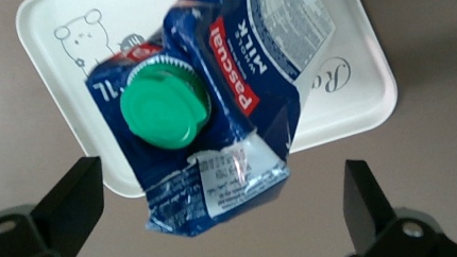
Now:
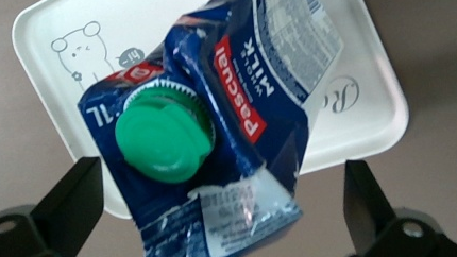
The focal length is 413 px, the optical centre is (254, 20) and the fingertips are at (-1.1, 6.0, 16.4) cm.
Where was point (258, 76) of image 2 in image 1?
[252, 56]
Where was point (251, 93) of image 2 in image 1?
[245, 71]
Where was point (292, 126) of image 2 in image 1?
[284, 101]
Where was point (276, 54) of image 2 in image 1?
[269, 35]
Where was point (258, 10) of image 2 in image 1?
out of view
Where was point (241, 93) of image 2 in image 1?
[236, 71]
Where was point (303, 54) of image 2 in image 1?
[295, 35]
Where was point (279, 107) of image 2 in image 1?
[272, 84]
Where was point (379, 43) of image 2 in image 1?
[369, 25]
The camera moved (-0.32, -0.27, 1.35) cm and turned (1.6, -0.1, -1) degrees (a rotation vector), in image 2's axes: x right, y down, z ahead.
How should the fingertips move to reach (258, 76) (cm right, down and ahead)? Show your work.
Match in image 1: (252, 56)
Lens distortion: small
With the camera's turn undone = (252, 56) rotated by (-1.6, 0.1, 1) degrees = (252, 68)
Disparity in y = 68 - 76 = -8 px, too small to triangulate
Depth by eye ≈ 19.7 cm
Right of the camera = (x - centre x) · depth / focal length = (258 - 254) · 19.7 / 413 = 0.2 cm
Down from the camera = (y - centre y) · depth / focal length = (76 - 20) · 19.7 / 413 = 2.7 cm
From the fingertips = (right, down, depth) - fingertips = (0.2, 2.7, 19.7) - (-1.1, 6.0, 16.4) = (1.3, -3.3, 3.3) cm
Would the fingertips close on that exact spot? no
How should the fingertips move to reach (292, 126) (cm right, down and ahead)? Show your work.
Match in image 1: (284, 101)
Lens distortion: small
With the camera's turn undone = (284, 101) rotated by (-1.6, 0.1, 1) degrees = (283, 114)
Disparity in y = 114 - 126 = -12 px
Pixels from centre = 114 - 20 = 94 px
Depth = (focal length · move down - pixels from centre · move ahead) / disparity = (413 · (-0.27) - 94 · 1.35) / (-12) = (-111.51 - 126.9) / (-12) = -238.41 / (-12) = 19.9 cm
Right of the camera = (x - centre x) · depth / focal length = (292 - 254) · 19.9 / 413 = 1.8 cm
Down from the camera = (y - centre y) · depth / focal length = (126 - 20) · 19.9 / 413 = 5.1 cm
From the fingertips = (right, down, depth) - fingertips = (1.8, 5.1, 19.9) - (-1.1, 6.0, 16.4) = (2.9, -0.9, 3.5) cm
Would the fingertips close on that exact spot? no
